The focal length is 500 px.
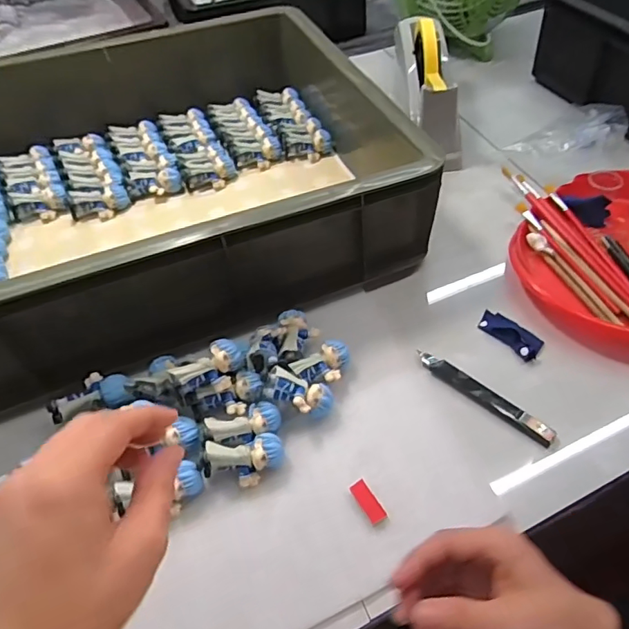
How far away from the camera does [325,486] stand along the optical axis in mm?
385

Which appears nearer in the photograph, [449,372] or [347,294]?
[449,372]

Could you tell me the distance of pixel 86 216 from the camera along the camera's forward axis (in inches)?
25.02

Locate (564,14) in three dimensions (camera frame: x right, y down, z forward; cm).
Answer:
(35.1, -41.5, 68.1)

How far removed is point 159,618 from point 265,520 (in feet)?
0.289

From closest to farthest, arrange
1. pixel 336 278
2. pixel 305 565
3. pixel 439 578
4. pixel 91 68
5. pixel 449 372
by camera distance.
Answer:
pixel 439 578 → pixel 305 565 → pixel 449 372 → pixel 336 278 → pixel 91 68

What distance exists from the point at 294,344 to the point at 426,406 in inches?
5.04

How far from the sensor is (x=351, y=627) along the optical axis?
0.322 m

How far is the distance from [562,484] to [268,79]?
635 mm

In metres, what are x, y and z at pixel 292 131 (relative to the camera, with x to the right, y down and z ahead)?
(-0.022, -0.231, 0.675)

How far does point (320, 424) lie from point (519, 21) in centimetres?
70.8

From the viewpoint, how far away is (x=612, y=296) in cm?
45.9

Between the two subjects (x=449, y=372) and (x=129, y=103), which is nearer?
(x=449, y=372)

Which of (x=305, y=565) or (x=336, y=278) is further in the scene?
(x=336, y=278)

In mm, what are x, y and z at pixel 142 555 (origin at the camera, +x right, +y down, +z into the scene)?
(-71, 102, 218)

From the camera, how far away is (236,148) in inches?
26.05

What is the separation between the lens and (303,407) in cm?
39.9

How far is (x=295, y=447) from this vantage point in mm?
412

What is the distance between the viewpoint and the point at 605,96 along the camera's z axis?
65.1 centimetres

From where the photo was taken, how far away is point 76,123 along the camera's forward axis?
71.1 cm

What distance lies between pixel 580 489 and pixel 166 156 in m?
0.591

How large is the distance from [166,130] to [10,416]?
1.333 feet

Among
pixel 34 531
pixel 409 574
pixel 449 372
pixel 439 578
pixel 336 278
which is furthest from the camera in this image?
pixel 336 278
